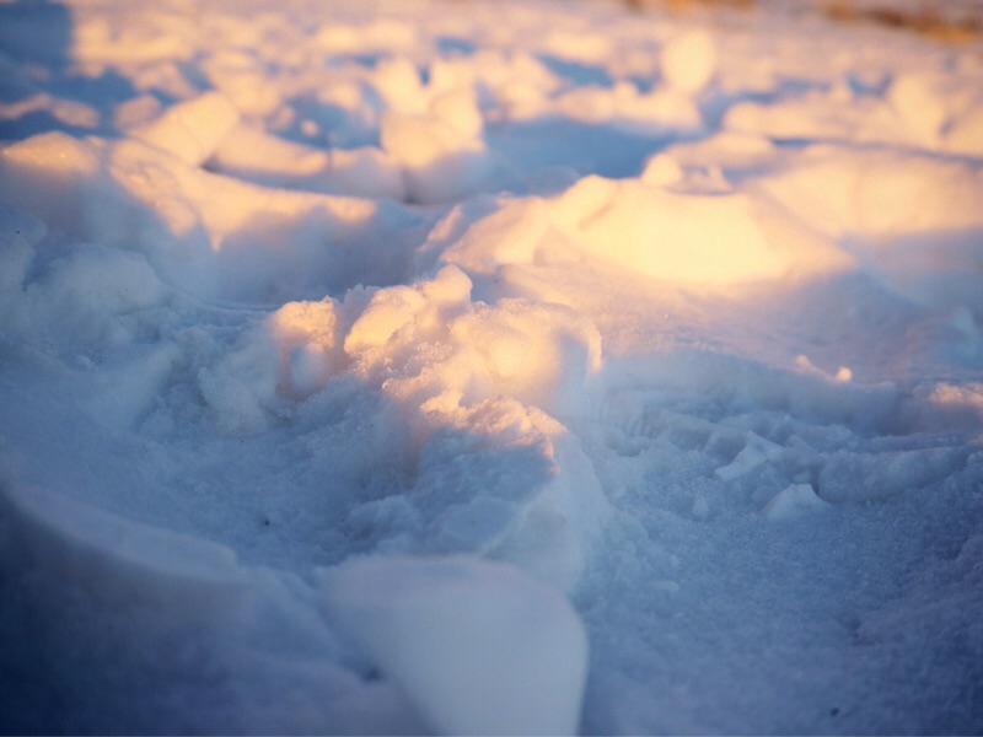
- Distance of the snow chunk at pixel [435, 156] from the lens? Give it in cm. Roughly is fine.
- 92 centimeters.
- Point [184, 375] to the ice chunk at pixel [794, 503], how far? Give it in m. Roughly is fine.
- 0.37 meters.
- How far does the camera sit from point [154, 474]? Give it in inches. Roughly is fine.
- 22 inches.
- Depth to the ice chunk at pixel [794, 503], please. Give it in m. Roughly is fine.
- 0.61 meters.
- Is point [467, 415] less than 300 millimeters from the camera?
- No.
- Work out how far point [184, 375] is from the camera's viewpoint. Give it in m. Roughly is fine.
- 0.63 meters.
